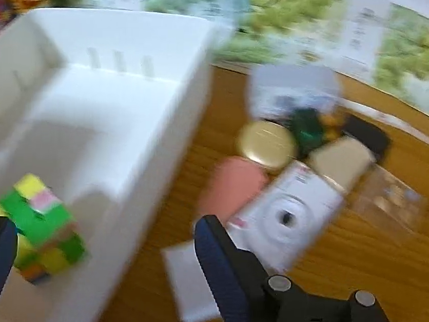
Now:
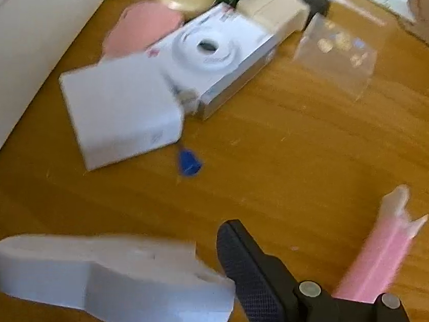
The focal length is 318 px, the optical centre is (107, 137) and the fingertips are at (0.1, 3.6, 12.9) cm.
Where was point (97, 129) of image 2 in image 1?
[197, 309]
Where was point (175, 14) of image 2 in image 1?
[258, 172]
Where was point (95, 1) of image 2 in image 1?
[184, 152]
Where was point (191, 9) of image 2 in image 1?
[272, 166]
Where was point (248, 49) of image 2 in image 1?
[320, 217]
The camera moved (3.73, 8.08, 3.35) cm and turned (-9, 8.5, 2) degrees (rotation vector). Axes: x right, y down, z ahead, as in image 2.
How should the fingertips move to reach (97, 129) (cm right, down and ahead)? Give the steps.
Match in image 1: (197, 309)
Lens distortion: too large to triangulate
Depth ≈ 15.7 cm
Right of the camera = (x − centre x) × depth / focal length = (97 − 107) × 15.7 / 318 = -0.5 cm
Down from the camera = (y − centre y) × depth / focal length = (129 − 137) × 15.7 / 318 = -0.4 cm
Offset = (right, down, depth) − fingertips = (-0.5, -0.4, 15.7) − (0.1, 3.6, 12.9) = (-0.6, -4.0, 2.8) cm
Between the fingers? no
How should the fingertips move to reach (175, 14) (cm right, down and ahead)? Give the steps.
Match in image 1: (258, 172)
Lens distortion: too large to triangulate
Depth ≈ 22.1 cm
Right of the camera ≈ 5.1 cm
Down from the camera ≈ -9.2 cm
Offset = (right, down, depth) − fingertips = (5.1, -9.2, 22.1) − (0.1, 3.6, 12.9) = (5.0, -12.8, 9.2) cm
Between the fingers? no
